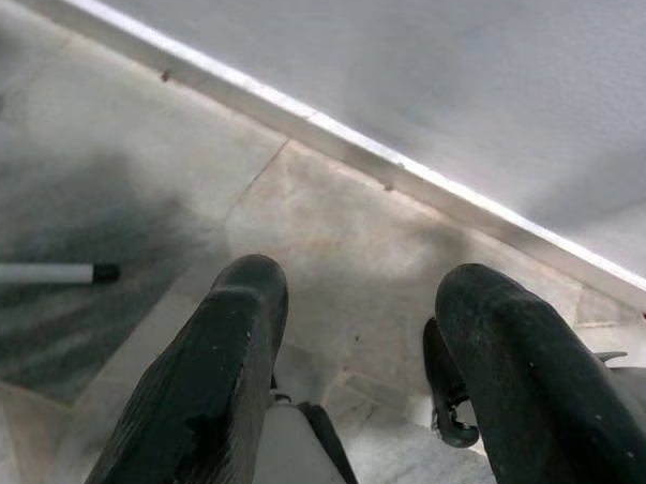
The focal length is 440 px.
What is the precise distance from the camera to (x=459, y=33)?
14.59 inches

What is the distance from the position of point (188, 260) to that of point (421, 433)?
44.3cm

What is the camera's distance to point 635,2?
0.280 metres

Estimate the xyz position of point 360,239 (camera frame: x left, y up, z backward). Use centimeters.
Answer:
(-6.1, 0.3, -69.0)

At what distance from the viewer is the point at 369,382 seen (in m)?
0.658

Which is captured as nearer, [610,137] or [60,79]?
[610,137]

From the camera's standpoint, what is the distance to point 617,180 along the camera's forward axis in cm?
45.7

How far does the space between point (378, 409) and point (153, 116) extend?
573 millimetres

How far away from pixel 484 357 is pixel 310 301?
1.948 feet

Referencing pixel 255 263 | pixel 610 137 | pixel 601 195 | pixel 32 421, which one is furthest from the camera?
pixel 32 421

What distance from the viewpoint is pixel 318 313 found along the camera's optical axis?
26.18 inches

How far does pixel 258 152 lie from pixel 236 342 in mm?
651

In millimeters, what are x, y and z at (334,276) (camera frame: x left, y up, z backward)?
(-19, -56, -677)

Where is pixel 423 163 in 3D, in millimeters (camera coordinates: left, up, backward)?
(-144, 111, -612)

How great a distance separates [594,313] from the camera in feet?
2.394

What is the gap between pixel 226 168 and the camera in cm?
68.2

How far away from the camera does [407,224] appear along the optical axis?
2.309 feet

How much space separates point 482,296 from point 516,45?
0.351 metres

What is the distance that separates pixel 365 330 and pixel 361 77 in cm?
37.2

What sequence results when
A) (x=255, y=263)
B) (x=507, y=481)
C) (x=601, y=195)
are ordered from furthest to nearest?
(x=601, y=195) > (x=255, y=263) > (x=507, y=481)

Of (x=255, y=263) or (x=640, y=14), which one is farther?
(x=640, y=14)

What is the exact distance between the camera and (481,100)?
1.432 feet
